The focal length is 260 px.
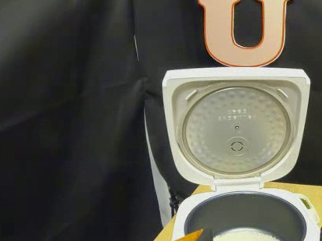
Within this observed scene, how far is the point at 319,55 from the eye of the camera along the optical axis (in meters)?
0.594

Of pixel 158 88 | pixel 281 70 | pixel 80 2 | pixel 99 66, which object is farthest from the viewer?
pixel 158 88

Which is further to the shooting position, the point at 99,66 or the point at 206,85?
the point at 99,66

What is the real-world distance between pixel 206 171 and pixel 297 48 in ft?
1.651

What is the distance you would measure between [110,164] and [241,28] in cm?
71.4

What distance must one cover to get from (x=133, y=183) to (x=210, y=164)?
655mm

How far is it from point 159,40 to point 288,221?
2.806ft

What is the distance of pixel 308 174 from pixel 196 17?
76.8 cm

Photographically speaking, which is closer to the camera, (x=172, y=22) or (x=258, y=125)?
(x=258, y=125)

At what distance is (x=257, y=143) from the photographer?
16.47 inches

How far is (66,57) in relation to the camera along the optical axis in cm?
73.1

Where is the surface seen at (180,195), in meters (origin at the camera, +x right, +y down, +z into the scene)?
(0.081, 0.415, 1.189)

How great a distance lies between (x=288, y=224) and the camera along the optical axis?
36.6 cm

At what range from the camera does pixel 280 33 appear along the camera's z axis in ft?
2.155

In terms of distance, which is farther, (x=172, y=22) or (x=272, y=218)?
(x=172, y=22)

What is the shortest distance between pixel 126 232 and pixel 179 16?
1.015 meters

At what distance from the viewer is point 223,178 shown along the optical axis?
0.470 m

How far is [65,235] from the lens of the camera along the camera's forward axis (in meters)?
0.709

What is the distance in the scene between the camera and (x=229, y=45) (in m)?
0.789

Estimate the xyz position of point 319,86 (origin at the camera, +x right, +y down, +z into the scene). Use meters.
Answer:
(0.453, -0.124, 0.618)

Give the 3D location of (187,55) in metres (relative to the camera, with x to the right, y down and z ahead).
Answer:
(0.088, -0.281, 0.936)

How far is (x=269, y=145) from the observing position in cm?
41.4

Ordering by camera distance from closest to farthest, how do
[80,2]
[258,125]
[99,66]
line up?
[258,125]
[80,2]
[99,66]
